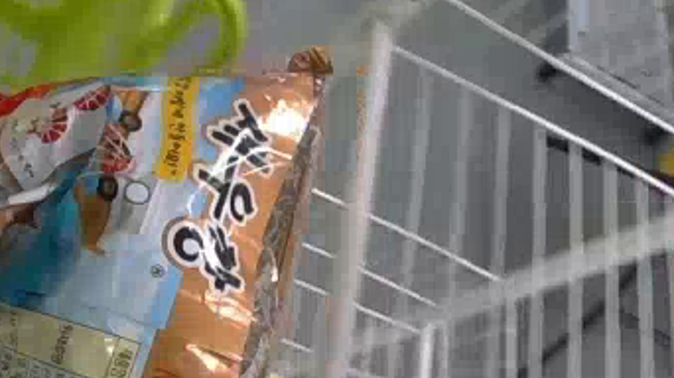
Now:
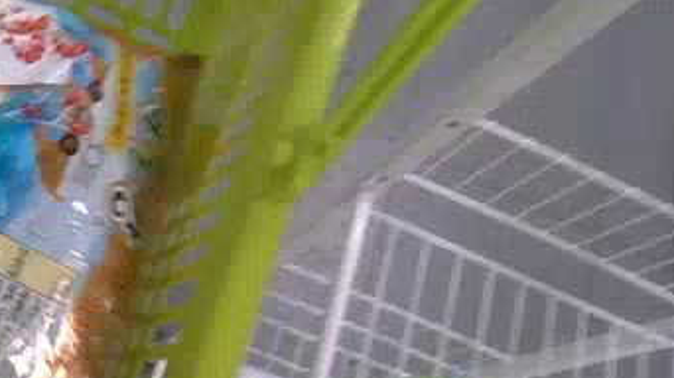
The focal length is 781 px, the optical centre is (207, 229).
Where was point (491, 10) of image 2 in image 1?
[317, 40]
